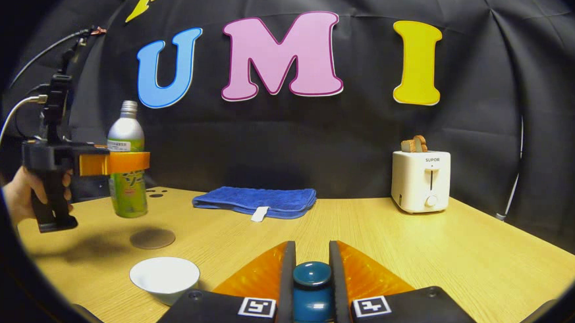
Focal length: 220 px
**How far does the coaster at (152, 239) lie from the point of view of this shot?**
about 33.5 centimetres

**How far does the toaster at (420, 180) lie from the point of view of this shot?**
about 41.2 centimetres

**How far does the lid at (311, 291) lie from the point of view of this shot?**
about 9.0 centimetres

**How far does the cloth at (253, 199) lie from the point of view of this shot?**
about 61.9 centimetres

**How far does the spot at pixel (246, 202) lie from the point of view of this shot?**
about 59.5 centimetres

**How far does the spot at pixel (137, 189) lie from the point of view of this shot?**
about 26.4 centimetres

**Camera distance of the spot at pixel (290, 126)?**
about 63.5 centimetres

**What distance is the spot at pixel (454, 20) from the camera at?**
about 36.9 centimetres

